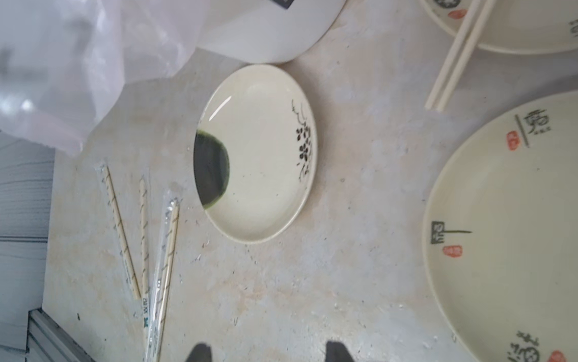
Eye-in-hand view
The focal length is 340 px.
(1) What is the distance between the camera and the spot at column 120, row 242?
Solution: 46.3 centimetres
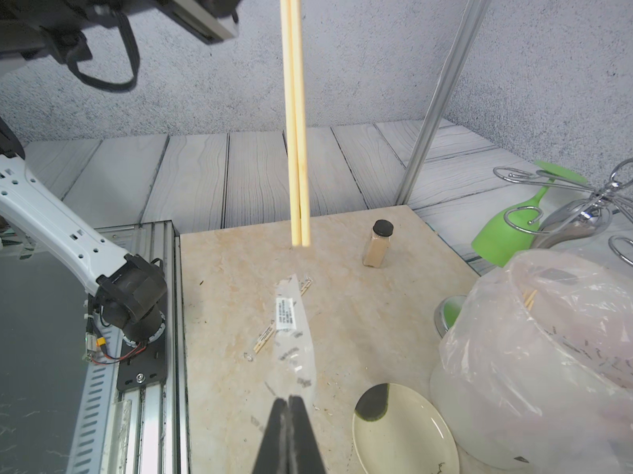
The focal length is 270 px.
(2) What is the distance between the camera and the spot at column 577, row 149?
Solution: 55.4 centimetres
